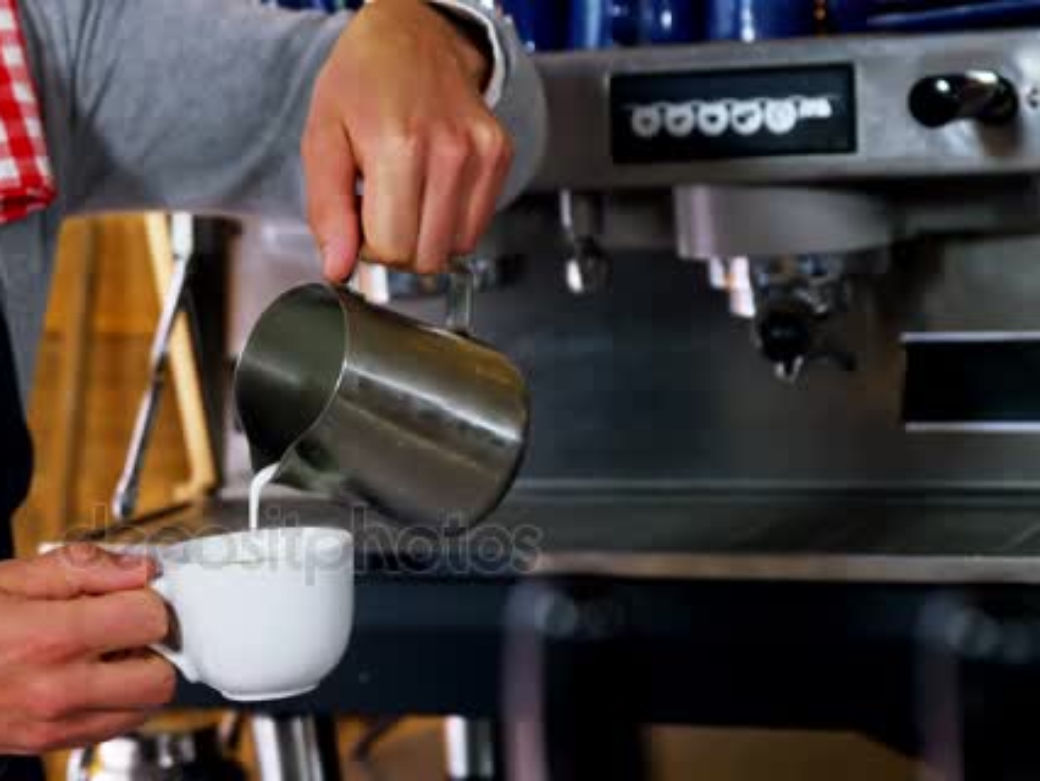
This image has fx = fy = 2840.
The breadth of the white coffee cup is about 0.3 feet.
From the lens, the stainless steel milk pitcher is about 4.2 feet away.
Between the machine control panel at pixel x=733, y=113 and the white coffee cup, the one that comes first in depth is the white coffee cup.
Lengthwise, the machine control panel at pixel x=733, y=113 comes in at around 0.5 feet.
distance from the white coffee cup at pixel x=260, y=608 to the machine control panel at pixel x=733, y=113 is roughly 2.1 feet
